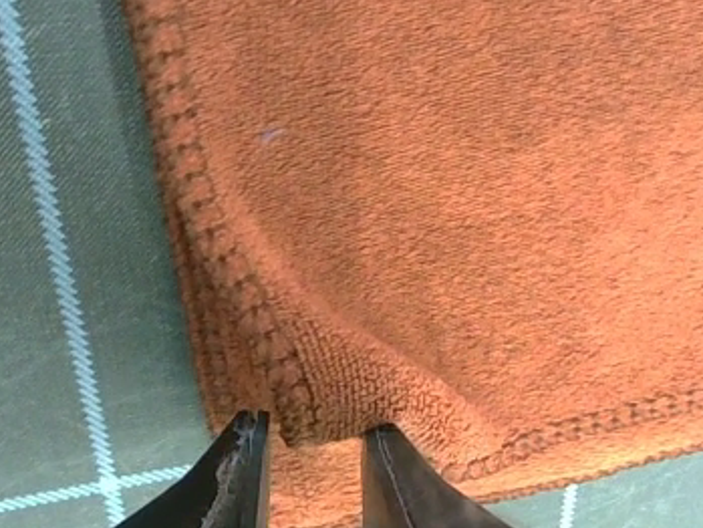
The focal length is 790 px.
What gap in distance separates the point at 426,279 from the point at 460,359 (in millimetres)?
19

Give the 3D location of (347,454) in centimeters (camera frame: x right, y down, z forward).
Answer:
(-0.1, 3.8, 15.4)

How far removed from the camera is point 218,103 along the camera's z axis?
127mm

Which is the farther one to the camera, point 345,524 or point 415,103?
point 345,524

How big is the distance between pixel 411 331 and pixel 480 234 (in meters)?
0.022

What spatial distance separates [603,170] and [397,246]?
4.1cm

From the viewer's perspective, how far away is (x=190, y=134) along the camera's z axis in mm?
127

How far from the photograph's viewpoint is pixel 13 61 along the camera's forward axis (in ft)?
0.395

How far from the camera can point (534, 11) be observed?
13.5 cm

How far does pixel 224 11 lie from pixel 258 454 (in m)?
0.069

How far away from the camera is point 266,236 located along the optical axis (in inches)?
5.36

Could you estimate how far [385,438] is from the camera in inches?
5.12

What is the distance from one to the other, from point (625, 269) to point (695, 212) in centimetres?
1.7

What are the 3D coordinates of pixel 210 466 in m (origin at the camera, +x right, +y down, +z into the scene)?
(-0.021, 0.030, 0.114)

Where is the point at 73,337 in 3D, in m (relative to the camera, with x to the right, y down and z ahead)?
(-0.049, 0.013, 0.139)

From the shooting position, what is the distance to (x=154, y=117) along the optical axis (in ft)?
0.413

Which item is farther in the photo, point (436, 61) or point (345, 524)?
point (345, 524)

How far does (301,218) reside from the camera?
0.450ft

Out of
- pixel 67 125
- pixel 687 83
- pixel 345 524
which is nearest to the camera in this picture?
pixel 67 125

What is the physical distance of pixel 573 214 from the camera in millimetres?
151

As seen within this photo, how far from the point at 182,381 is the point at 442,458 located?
55 millimetres

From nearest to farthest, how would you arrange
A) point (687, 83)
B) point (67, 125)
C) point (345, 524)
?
point (67, 125)
point (687, 83)
point (345, 524)
